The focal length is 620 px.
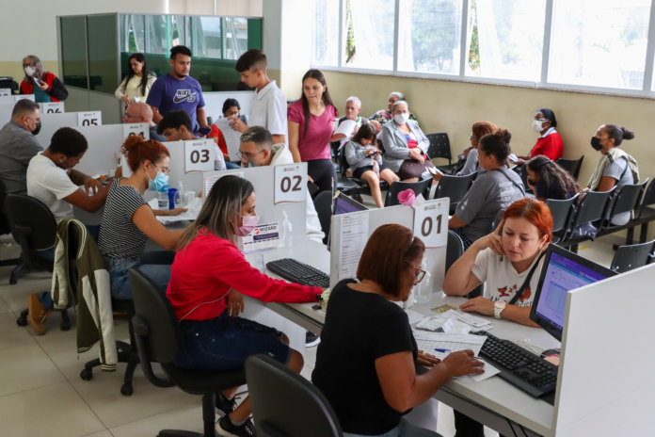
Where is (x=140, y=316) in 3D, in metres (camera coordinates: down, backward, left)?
(0.36, -2.26, 0.68)

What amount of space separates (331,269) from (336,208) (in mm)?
569

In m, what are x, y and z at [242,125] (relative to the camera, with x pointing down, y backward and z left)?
(-0.70, -4.68, 0.64)

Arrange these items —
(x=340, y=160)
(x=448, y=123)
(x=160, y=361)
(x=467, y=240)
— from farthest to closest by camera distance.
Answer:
(x=448, y=123), (x=340, y=160), (x=467, y=240), (x=160, y=361)

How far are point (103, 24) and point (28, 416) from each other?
5.79 m

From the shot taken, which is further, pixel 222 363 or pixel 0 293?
pixel 0 293

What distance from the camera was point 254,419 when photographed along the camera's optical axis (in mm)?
1654

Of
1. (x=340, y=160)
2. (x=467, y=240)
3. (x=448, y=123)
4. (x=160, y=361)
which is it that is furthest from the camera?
(x=448, y=123)

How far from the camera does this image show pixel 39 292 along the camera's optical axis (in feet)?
12.8

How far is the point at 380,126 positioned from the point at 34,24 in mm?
7206

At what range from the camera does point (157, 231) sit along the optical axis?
2916 millimetres

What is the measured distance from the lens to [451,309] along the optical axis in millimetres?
2352

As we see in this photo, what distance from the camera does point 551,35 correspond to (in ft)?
21.5

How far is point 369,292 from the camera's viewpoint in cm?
178

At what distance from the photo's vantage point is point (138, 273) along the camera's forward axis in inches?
86.7

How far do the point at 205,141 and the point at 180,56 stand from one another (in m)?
1.51

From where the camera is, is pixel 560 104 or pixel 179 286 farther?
pixel 560 104

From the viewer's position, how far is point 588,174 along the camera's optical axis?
6188mm

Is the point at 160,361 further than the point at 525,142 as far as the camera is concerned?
No

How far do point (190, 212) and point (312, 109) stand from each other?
1.22 meters

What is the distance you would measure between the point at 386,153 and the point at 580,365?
4937 millimetres

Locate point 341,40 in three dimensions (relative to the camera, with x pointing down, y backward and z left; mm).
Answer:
(-2721, -9477, -208)

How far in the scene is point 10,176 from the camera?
4.45 metres
